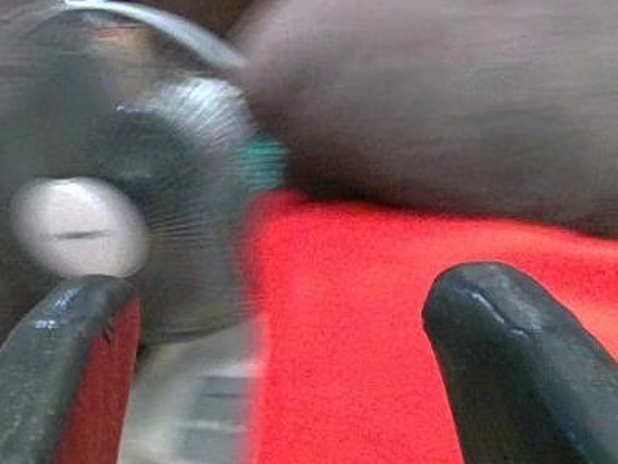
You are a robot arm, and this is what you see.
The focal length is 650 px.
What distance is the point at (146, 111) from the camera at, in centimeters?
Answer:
Around 55.4 cm.
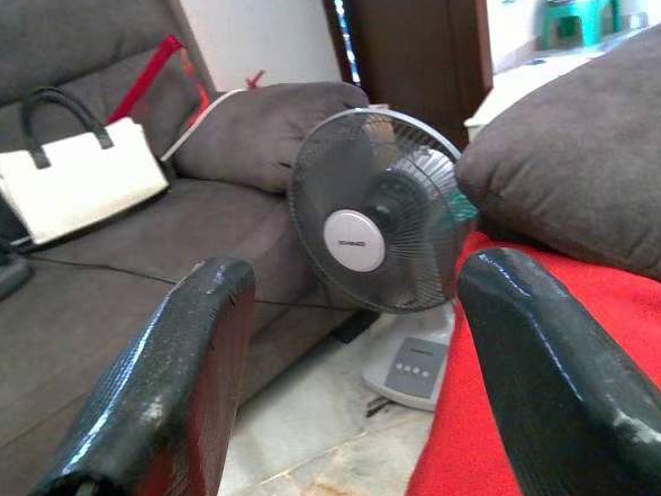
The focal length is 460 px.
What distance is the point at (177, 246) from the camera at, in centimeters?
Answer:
Around 79.5 cm.
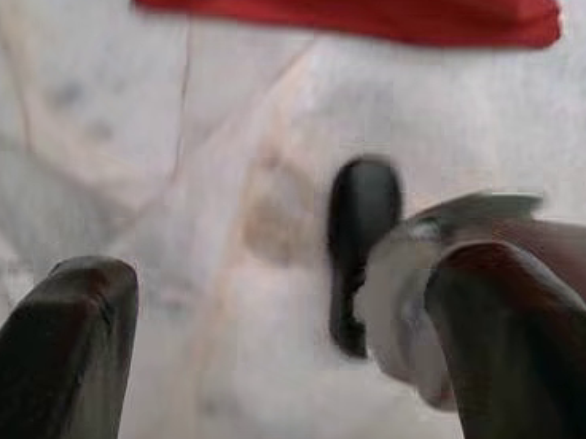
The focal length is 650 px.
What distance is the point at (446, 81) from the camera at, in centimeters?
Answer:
Around 63.5 cm.
